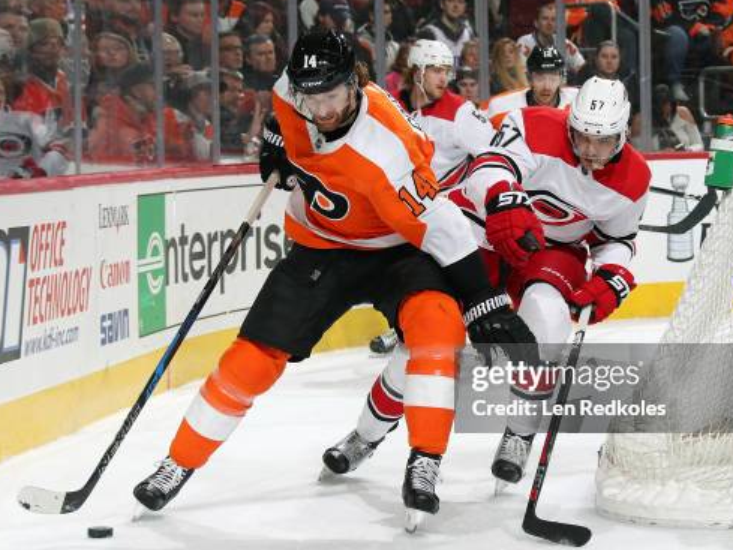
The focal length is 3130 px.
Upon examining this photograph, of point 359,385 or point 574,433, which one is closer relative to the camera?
point 574,433

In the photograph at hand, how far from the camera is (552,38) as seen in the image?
1694 cm

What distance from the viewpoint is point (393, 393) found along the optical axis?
27.4 ft

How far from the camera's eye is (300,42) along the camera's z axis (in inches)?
282

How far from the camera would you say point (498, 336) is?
7347mm

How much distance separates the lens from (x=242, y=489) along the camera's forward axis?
8.48 m

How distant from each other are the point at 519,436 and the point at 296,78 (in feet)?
5.68

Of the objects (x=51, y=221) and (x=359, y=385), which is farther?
(x=359, y=385)

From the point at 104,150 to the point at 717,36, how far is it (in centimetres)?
699

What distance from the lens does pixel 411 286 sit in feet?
24.5

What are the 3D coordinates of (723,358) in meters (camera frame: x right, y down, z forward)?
(0.90, 0.21, 7.92)

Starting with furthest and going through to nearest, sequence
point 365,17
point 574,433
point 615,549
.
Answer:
point 365,17 > point 574,433 > point 615,549

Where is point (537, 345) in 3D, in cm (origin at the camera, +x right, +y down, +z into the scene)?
(44, 18, 800)

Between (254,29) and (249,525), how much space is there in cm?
710

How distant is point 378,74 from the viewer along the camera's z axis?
1593cm

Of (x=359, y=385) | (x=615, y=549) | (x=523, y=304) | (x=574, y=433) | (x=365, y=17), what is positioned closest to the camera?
(x=615, y=549)

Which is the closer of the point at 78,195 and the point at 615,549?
the point at 615,549

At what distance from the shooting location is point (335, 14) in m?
15.4

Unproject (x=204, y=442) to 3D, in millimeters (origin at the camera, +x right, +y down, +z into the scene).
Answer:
(-387, 401, 7476)

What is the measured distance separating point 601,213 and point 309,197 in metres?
1.32

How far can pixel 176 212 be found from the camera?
1215 centimetres

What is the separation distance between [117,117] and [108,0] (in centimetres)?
49

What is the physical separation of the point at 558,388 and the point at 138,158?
176 inches
